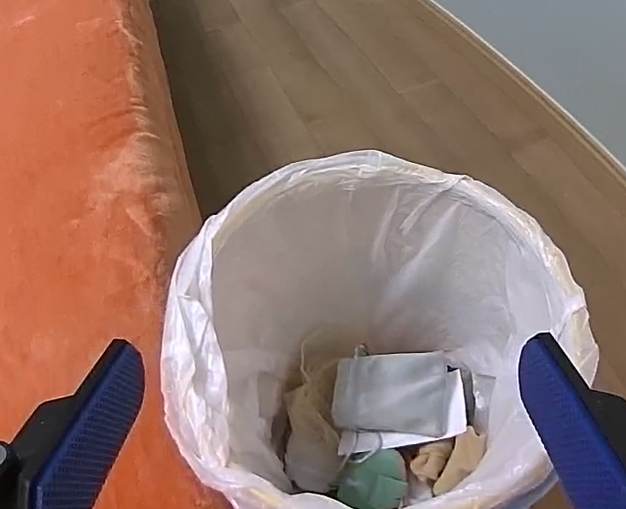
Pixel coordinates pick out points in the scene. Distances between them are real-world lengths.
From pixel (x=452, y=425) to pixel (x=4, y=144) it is 53.2 centimeters.
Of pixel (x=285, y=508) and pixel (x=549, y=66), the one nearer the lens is pixel (x=285, y=508).
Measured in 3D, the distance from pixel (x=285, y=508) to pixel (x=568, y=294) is 20.0 centimeters.
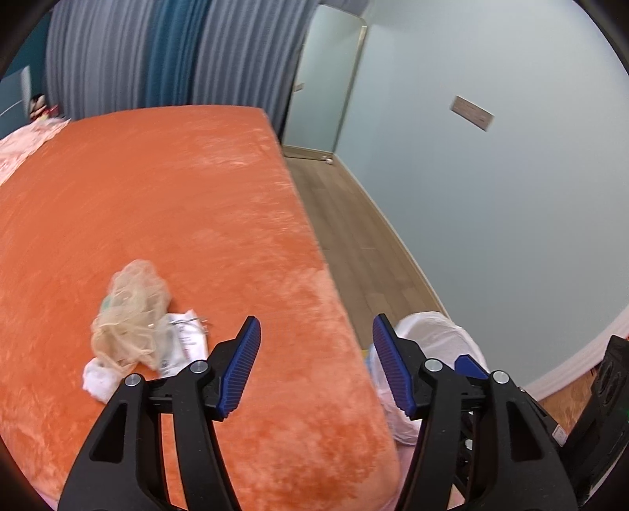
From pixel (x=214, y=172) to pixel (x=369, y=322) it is 84.4 centimeters.
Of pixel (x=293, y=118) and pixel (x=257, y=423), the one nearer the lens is pixel (x=257, y=423).
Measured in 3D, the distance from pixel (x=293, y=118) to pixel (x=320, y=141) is 35.3 centimeters.
